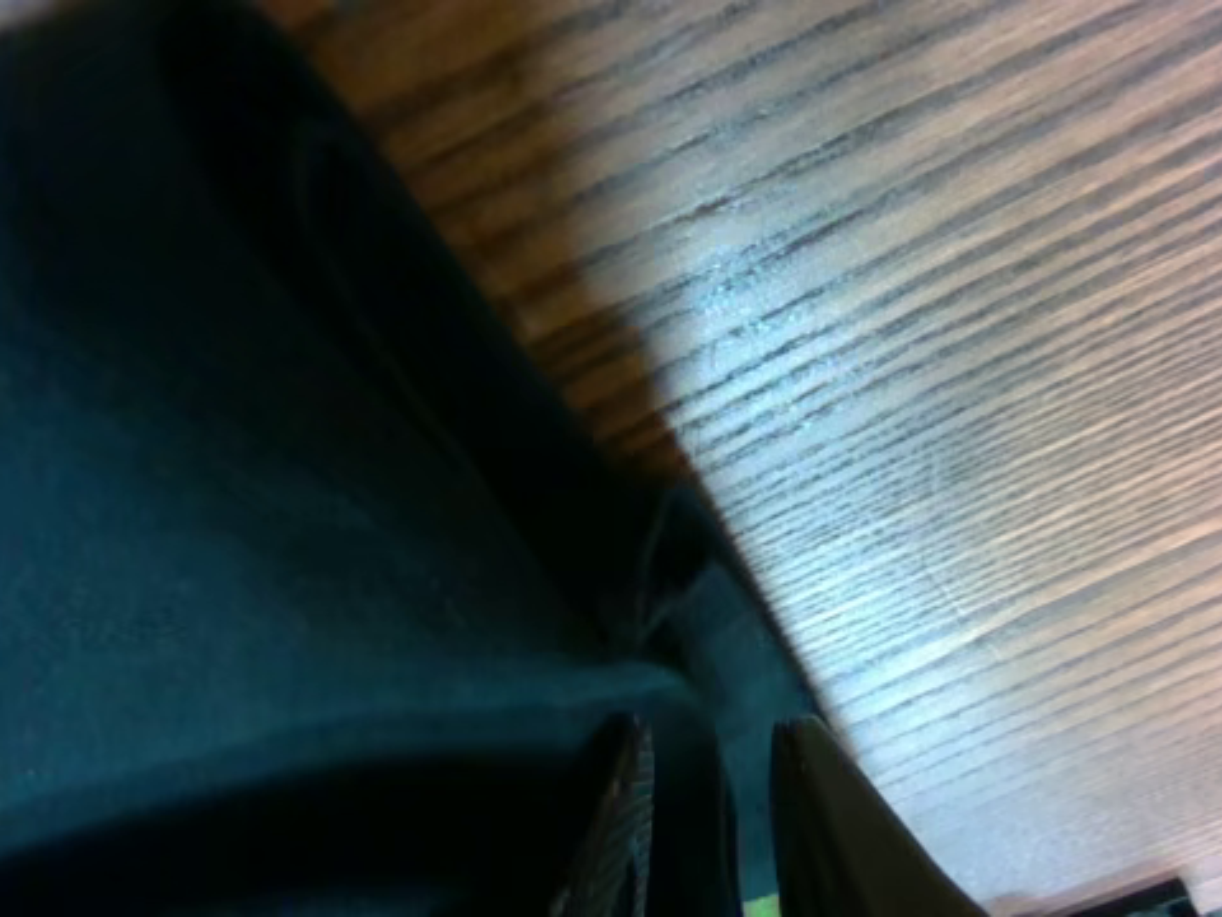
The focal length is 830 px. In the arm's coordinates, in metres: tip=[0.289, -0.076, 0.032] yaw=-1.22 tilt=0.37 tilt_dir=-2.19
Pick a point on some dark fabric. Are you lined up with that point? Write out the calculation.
Dark fabric: at (288, 594)
Where the gripper would land: (654, 530)
Gap right in the picture ~ -0.050 m
Gap up in the picture ~ 0.000 m
Picture right, in the arm's axes = (cos(yaw), sin(yaw)) = (cos(-1.22), sin(-1.22)) = (0.344, -0.939)
Picture up, in the arm's axes = (-sin(yaw), cos(yaw)) = (0.939, 0.344)
Move = gap right * picture right + gap up * picture up = -0.050 * (0.344, -0.939) + 0.000 * (0.939, 0.344) = (-0.017, 0.047) m
New position = tip + move = (0.289, -0.076) + (-0.017, 0.047) = (0.272, -0.029) m
Length of the move = sqrt((-0.017)**2 + 0.047**2) = 0.050 m
Lined up (within 0.02 m)? 0.050 >= 0.02, so no
